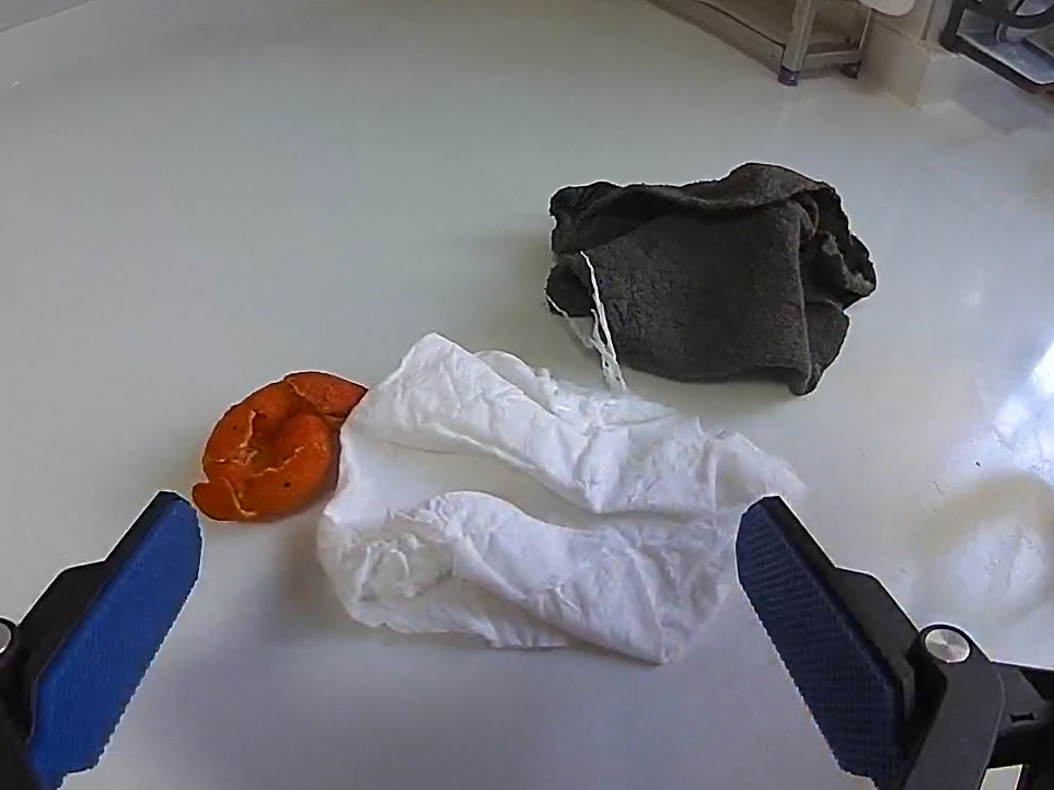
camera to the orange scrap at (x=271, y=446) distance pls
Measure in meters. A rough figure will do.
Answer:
About 0.15 m.
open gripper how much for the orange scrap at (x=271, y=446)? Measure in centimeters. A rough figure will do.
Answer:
Best guess: 3 cm.
